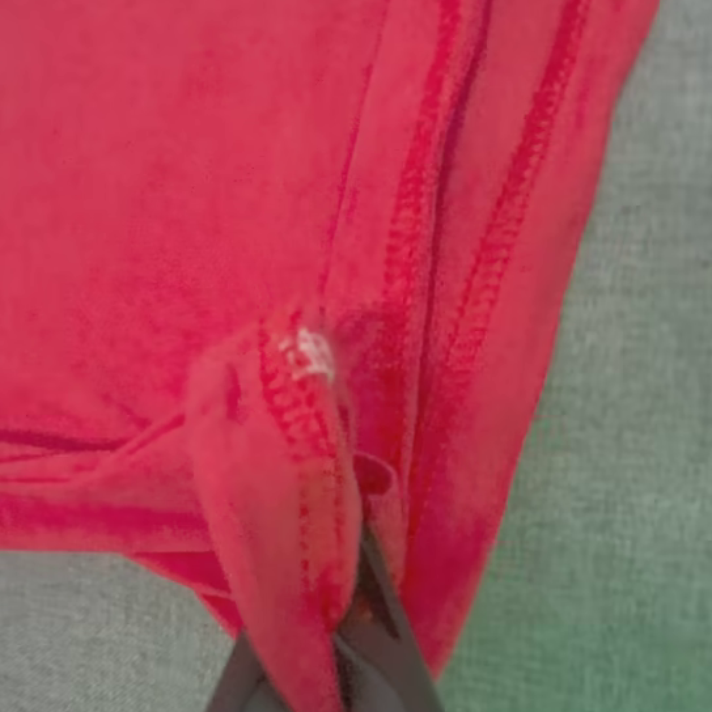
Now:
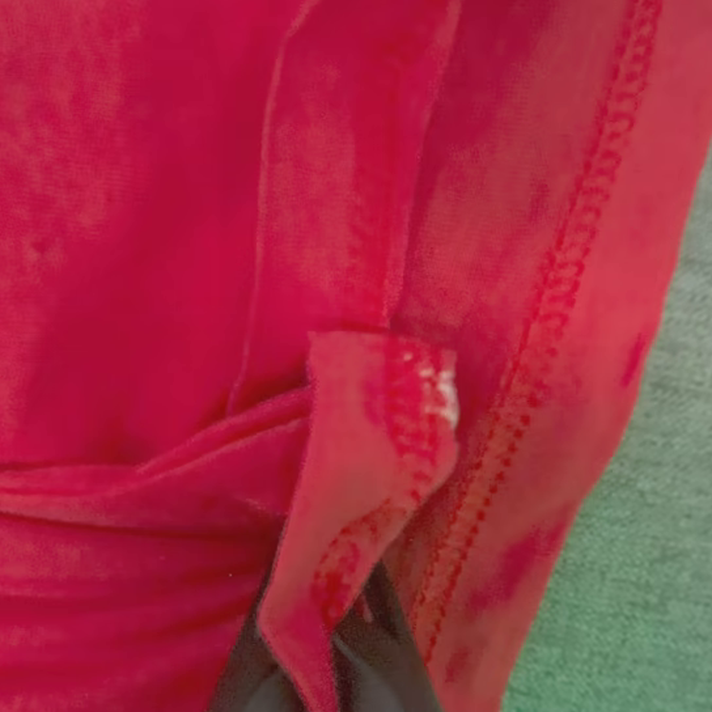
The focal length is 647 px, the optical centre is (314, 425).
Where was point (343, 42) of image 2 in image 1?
out of view
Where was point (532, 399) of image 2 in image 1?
moved
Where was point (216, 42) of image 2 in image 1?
out of view
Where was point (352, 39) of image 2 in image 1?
out of view
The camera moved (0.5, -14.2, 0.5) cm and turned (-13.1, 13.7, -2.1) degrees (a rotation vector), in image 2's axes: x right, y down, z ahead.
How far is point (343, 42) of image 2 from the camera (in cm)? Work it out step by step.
Same point in image 1: out of view, so can't triangulate
Depth by eye ≈ 7.8 cm
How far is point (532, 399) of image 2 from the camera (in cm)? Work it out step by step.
Same point in image 1: it moved, so can't triangulate
Depth by eye ≈ 8.3 cm
